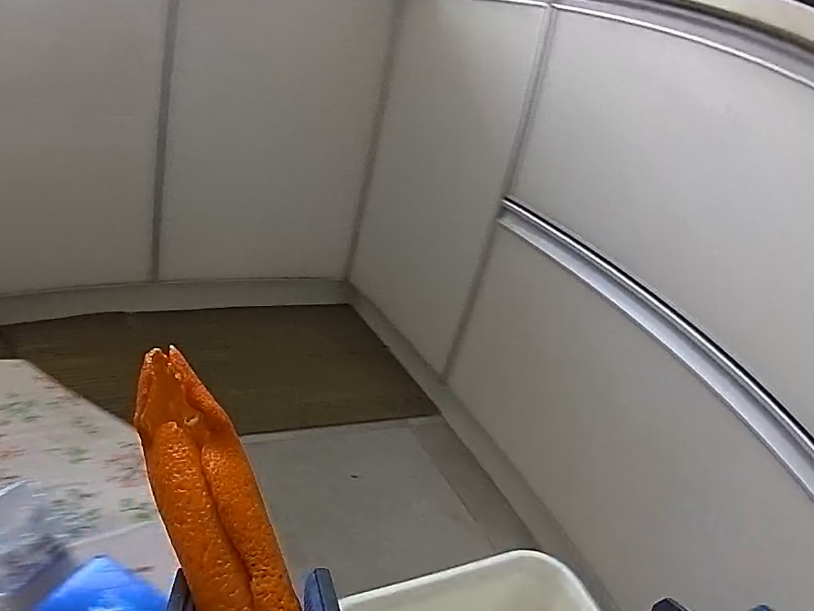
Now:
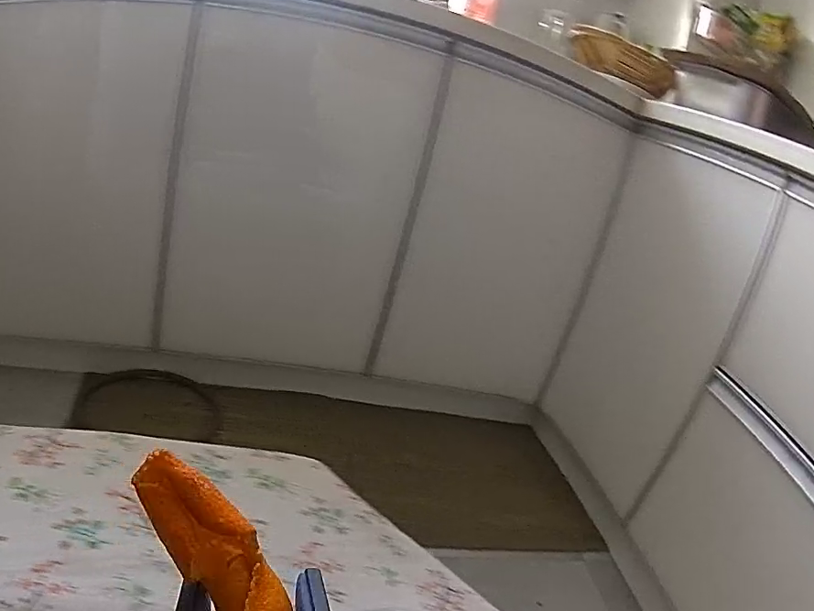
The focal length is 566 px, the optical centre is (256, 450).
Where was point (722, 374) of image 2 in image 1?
[512, 204]
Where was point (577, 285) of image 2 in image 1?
[363, 153]
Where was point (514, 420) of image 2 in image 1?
[329, 300]
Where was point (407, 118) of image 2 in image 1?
[143, 24]
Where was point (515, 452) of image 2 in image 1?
[333, 332]
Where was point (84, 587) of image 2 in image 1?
out of view
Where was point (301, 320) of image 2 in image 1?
[76, 242]
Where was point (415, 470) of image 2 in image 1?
[214, 365]
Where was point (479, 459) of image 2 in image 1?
[287, 344]
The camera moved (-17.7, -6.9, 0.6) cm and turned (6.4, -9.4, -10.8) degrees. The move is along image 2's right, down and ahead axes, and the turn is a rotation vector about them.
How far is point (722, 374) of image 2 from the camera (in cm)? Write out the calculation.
Match in image 1: (512, 204)
Lens distortion: too large to triangulate
Estimated depth ~ 60.2 cm
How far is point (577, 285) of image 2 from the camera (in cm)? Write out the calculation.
Match in image 1: (363, 153)
Lens distortion: too large to triangulate
Estimated depth ~ 94.1 cm
